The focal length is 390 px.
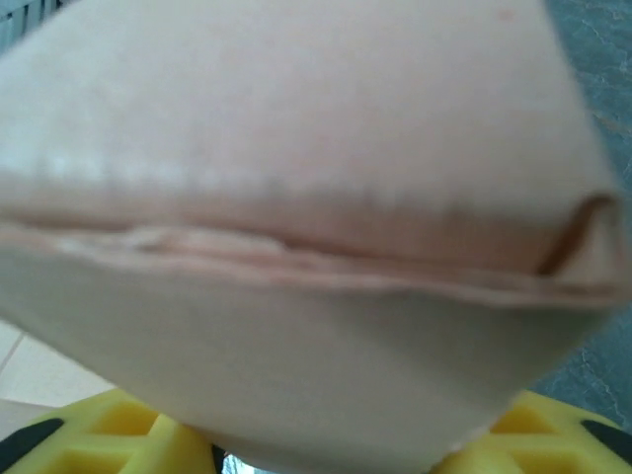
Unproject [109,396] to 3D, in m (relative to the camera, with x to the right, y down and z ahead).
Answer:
(-0.039, 0.030, 0.071)

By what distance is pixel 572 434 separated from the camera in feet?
0.195

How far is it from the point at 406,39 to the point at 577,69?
330mm

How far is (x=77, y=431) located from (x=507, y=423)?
0.237 feet

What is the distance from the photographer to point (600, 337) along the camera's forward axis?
21.9cm

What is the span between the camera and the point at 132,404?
0.069 metres

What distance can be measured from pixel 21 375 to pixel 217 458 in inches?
12.89

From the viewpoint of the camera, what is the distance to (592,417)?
65 millimetres

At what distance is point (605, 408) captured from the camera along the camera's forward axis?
20.5cm

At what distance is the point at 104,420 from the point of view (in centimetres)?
6.4

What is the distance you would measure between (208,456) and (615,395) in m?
0.231

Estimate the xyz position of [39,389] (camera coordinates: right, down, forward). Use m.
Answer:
(-0.220, 0.122, 0.299)

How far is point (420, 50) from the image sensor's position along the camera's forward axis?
44mm

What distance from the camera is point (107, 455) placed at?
0.057 meters

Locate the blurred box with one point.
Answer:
(296,197)
